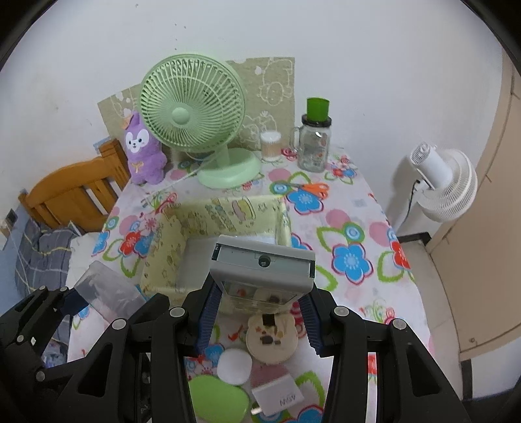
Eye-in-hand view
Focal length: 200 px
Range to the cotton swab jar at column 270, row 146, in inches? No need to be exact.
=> 20 inches
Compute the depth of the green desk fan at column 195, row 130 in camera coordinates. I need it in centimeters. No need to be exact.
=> 32 centimeters
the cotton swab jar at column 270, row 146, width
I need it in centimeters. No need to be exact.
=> 5 centimeters
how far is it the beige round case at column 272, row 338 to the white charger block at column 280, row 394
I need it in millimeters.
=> 84 millimeters
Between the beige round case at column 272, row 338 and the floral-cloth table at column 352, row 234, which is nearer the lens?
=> The beige round case
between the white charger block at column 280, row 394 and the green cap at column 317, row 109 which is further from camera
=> The green cap
